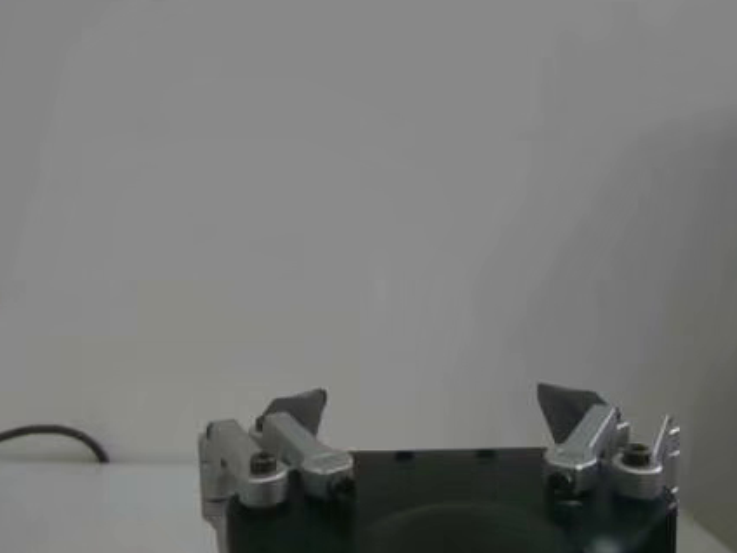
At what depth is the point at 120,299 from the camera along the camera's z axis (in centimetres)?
53.6

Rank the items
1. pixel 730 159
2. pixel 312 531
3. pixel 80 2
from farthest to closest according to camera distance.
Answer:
pixel 730 159 > pixel 80 2 > pixel 312 531

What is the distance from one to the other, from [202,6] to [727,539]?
0.760 metres

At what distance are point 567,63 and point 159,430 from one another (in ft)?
1.714

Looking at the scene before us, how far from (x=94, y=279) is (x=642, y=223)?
528mm

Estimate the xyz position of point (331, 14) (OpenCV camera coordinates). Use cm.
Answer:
(-3.3, -23.7, 52.4)

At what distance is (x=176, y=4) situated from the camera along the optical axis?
1.679 ft

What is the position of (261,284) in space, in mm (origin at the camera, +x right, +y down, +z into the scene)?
(-97, 7, 544)

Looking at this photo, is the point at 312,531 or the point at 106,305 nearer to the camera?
the point at 312,531

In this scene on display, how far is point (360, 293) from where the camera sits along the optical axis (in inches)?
21.71

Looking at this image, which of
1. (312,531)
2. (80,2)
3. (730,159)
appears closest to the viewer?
(312,531)

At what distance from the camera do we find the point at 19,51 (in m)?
0.504

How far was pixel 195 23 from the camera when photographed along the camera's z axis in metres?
0.515

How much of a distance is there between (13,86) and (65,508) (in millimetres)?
344

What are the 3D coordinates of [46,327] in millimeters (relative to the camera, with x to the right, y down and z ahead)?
(-282, 45, 533)

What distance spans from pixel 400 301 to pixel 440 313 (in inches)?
1.63

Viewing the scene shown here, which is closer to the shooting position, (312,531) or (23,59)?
(312,531)

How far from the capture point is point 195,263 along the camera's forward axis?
0.538 meters

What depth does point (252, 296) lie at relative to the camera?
0.544m

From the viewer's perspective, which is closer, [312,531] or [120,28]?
[312,531]

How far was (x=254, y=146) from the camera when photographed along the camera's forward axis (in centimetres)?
53.0

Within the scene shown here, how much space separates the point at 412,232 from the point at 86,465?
0.360 m

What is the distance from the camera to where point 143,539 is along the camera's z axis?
0.415m
